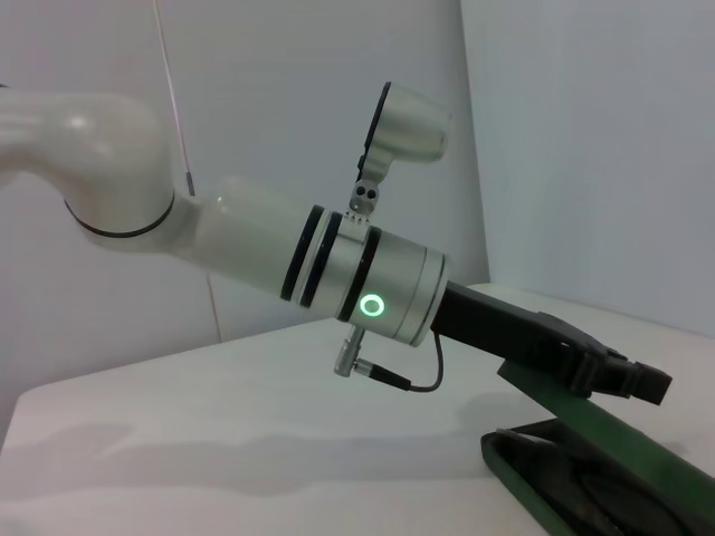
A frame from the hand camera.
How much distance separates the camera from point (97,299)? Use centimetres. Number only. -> 75.7
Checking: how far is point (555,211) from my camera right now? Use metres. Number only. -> 0.782
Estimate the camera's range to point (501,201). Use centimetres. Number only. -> 88.0
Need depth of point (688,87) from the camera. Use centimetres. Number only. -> 58.6
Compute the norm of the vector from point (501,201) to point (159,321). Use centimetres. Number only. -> 45.1
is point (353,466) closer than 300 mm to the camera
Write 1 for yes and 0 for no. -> 0
